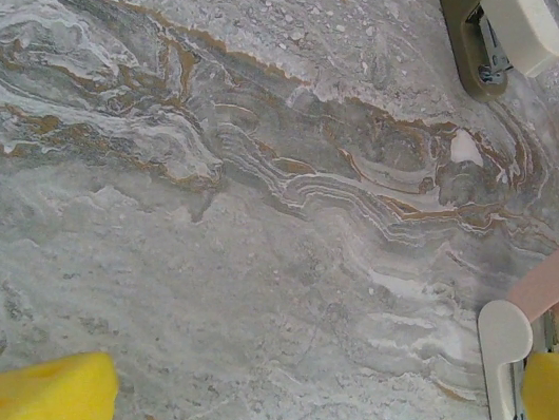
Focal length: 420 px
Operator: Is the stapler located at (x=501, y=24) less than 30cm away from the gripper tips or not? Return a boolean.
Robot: true
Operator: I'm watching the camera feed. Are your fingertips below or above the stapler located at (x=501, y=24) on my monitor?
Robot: below
